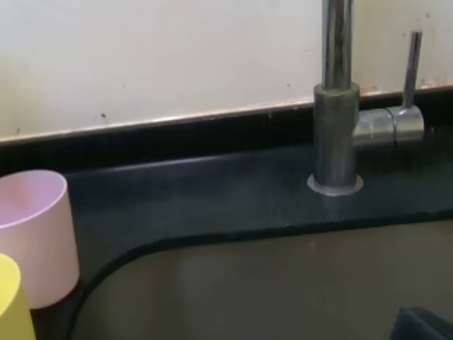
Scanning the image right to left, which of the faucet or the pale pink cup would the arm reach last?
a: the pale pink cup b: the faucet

a: the pale pink cup

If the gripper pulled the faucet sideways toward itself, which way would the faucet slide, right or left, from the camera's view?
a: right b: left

b: left

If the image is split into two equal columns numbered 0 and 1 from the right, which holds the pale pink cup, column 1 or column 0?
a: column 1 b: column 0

a: column 1

